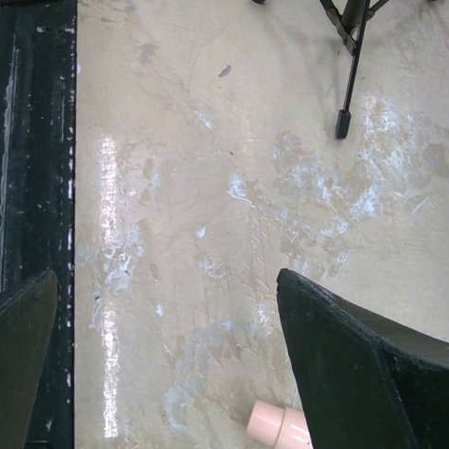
Left or right of the gripper: the tripod?
Answer:
Right.
Guess how far the tripod is from the lens.
Answer:
Somewhere near 0.32 meters.
